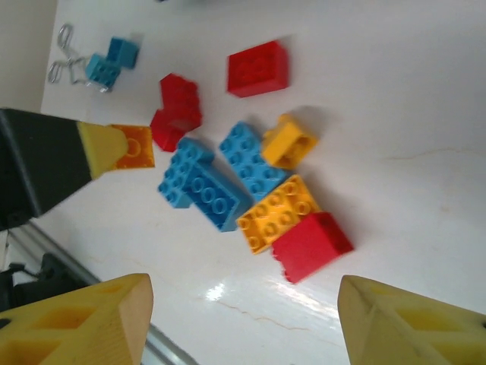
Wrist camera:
**Question:** Which side of the red lego at pixel x=316, y=241 do I put my fingers on to slide it farther from the gripper, right or left, in the camera view?
[1] left
[2] right
**Answer:** 1

**Question:** To drag the red lego at pixel x=316, y=241 toward the centre of the photo, which way should it be pulled, left or right?
[1] left
[2] right
**Answer:** 1

